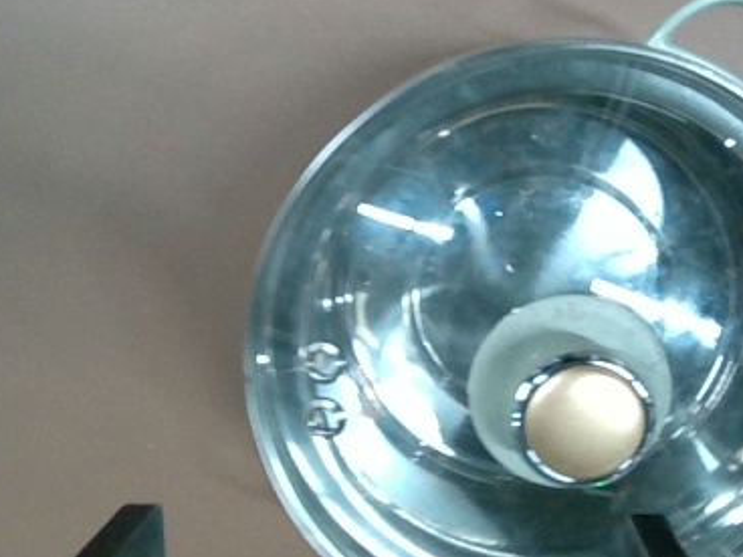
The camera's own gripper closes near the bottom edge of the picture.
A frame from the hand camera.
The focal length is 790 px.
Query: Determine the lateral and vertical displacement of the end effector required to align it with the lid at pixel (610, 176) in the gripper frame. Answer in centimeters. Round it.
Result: right by 9 cm, up by 8 cm
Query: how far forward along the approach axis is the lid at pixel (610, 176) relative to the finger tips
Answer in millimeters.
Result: 222 mm
